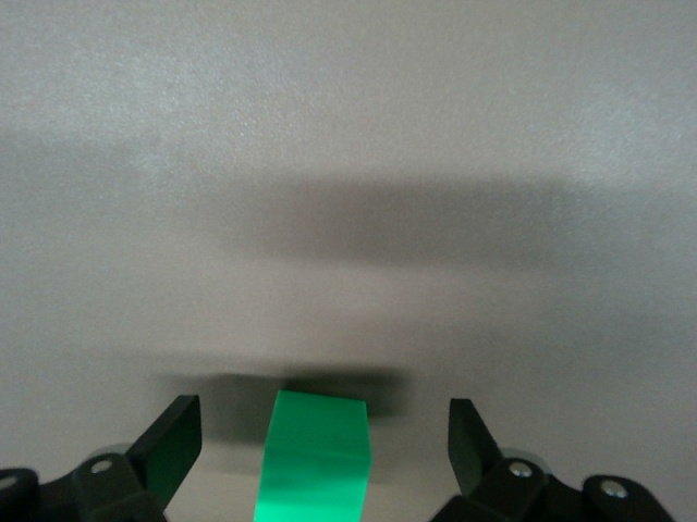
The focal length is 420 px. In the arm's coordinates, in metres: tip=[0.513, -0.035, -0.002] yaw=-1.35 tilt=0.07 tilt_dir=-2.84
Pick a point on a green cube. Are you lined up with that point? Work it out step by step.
Green cube: at (315, 457)
Going straight down, the gripper lands at: (325, 425)
Gap right in the picture ≈ -0.001 m
Gap up in the picture ≈ 0.009 m, after correcting for the viewing angle (in raw pixels, the point is below the landing spot)
Picture right, in the arm's axes = (cos(yaw), sin(yaw)) = (cos(-1.35), sin(-1.35)) = (0.219, -0.976)
Picture up, in the arm's axes = (-sin(yaw), cos(yaw)) = (0.976, 0.219)
Move = gap right · picture right + gap up · picture up = -0.001 · (0.219, -0.976) + 0.009 · (0.976, 0.219) = (0.009, 0.003) m
Goal = tip + move = (0.513, -0.035) + (0.009, 0.003) = (0.522, -0.032) m
Distance to move = √(0.009² + 0.003²) = 0.009 m
Lined up (within 0.02 m)? 0.009 < 0.02, so yes
